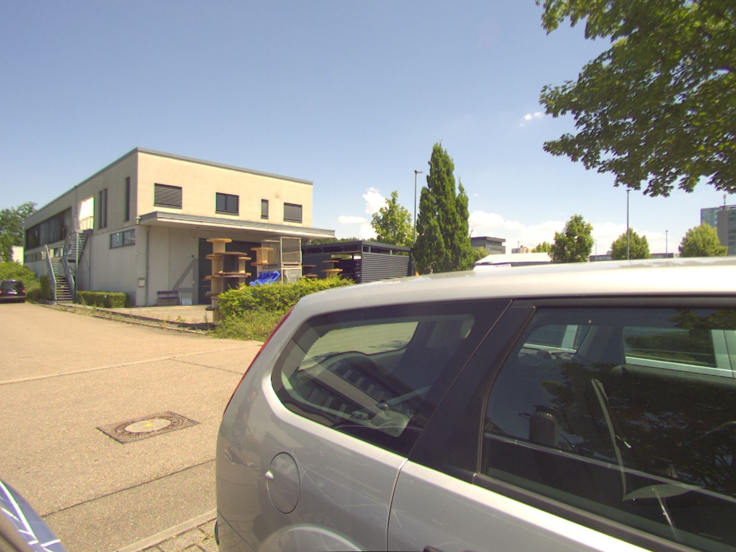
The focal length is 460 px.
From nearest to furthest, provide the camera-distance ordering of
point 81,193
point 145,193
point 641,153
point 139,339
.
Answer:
point 641,153 → point 139,339 → point 145,193 → point 81,193

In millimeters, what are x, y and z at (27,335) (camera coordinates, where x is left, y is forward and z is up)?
(10729, 14708, -1805)

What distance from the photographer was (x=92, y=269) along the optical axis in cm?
3446

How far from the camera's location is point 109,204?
31332mm

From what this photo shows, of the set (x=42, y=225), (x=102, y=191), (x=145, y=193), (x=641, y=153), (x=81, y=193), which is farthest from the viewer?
(x=42, y=225)

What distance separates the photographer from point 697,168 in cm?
942

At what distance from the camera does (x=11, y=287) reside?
121 feet

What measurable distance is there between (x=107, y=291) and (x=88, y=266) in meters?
4.68

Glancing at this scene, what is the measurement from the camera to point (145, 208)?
27.4 metres

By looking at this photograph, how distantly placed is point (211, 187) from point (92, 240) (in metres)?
11.6

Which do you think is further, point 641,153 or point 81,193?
point 81,193

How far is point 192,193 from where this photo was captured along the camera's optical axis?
2924 cm

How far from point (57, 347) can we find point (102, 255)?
23960 millimetres

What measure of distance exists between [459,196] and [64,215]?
122 ft

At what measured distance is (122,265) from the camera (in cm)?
2901

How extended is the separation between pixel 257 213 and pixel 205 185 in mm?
4009

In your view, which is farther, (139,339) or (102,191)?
(102,191)

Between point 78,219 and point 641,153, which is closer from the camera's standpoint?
point 641,153

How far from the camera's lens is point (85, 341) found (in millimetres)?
12550

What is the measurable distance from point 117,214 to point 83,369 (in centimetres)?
2483

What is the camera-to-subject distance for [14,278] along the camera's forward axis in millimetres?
45884

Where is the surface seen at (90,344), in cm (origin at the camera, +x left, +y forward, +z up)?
(700, 1177, -169)

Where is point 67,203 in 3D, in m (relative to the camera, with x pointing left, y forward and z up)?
(26.40, 40.96, 6.22)
